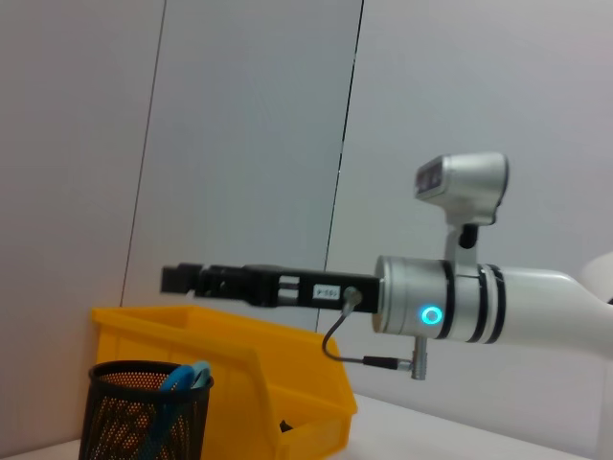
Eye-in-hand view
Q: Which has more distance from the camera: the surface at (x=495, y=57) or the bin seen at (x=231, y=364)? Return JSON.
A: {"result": "surface at (x=495, y=57)"}
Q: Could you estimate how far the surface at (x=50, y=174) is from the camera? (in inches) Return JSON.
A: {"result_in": 19.4}
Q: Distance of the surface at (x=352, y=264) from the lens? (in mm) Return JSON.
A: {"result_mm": 905}
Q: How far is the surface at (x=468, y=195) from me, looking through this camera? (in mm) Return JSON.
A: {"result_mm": 380}
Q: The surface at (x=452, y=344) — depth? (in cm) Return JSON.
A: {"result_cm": 82.7}
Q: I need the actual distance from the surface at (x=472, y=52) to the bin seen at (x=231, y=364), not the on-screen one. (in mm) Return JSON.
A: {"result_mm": 613}
